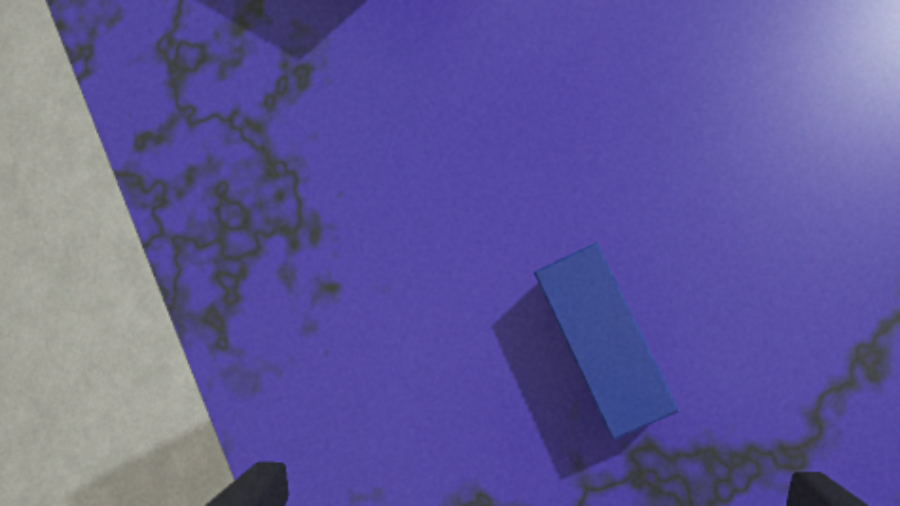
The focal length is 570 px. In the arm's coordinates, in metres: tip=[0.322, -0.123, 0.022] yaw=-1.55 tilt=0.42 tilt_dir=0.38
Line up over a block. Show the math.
Block: at (605, 342)
Going straight down, the gripper lands at: (556, 435)
Error right in the picture ≈ 0.016 m
Error up in the picture ≈ 0.034 m
Picture right, in the arm's axes = (cos(yaw), sin(yaw)) = (cos(-1.55), sin(-1.55)) = (0.021, -1.000)
Picture up, in the arm's axes = (-sin(yaw), cos(yaw)) = (1.000, 0.021)
Move = error right × picture right + error up × picture up = 0.016 × (0.021, -1.000) + 0.034 × (1.000, 0.021) = (0.034, -0.015) m
Target = tip + move = (0.322, -0.123) + (0.034, -0.015) = (0.356, -0.138) m
Distance to move = √(0.034² + (-0.015)²) = 0.037 m
Already lined up (within 0.02 m)? 0.037 ≥ 0.02, so no
